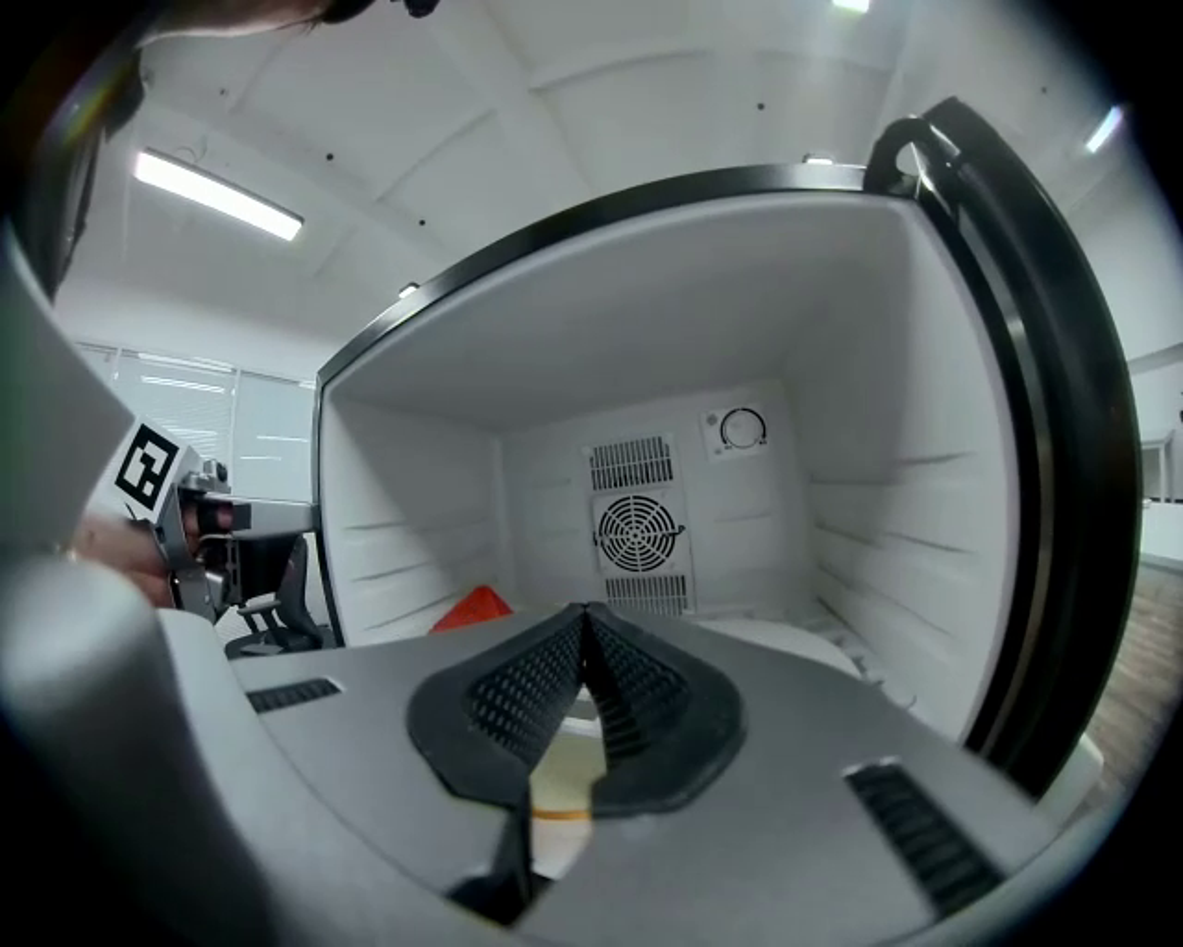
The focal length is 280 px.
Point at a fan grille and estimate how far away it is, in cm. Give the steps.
Position in the image: (638, 533)
Endpoints: (609, 506), (664, 561)
Apparent size = √((664 - 609)² + (561 - 506)²) = 78 px
Real size ≈ 8.3 cm
Distance from the camera = focal length × real size / apparent size = 280 × 8.3 / 78 = 29.8 cm
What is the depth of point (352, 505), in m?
0.175
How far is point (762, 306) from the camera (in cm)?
14.3
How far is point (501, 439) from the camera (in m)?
0.348
